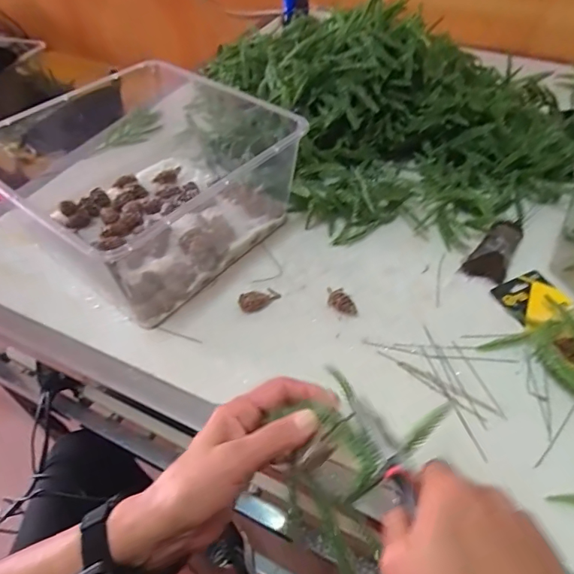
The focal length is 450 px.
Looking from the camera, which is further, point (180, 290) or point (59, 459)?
point (59, 459)

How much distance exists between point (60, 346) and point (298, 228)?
332 millimetres

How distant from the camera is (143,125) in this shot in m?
0.787

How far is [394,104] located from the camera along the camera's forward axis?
65.2 centimetres

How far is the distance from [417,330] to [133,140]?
22.22 inches

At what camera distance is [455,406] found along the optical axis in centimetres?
44.7

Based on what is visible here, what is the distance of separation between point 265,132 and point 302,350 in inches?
13.39

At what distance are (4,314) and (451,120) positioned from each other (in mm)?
651

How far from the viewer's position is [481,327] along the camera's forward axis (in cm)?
50.9

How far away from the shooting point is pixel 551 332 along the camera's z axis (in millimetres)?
484

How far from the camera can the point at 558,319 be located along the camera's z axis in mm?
495

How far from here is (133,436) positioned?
66.2 centimetres

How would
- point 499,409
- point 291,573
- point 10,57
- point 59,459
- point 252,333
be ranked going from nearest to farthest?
point 499,409
point 252,333
point 59,459
point 291,573
point 10,57

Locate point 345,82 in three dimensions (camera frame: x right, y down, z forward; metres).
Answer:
(0.084, -0.296, 0.650)

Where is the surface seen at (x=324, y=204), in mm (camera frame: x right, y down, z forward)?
(51, -114, 623)

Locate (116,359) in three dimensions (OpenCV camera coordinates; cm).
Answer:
(-18.5, 7.9, 49.0)

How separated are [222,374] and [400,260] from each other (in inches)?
10.89

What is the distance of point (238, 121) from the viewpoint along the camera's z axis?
0.705 meters

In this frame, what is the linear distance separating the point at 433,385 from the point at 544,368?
12.0 centimetres

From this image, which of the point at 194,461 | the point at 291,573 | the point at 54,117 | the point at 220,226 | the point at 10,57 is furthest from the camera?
the point at 10,57

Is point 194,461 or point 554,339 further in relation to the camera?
point 554,339

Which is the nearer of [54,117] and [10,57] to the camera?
[54,117]

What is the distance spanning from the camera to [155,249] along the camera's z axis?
554 mm
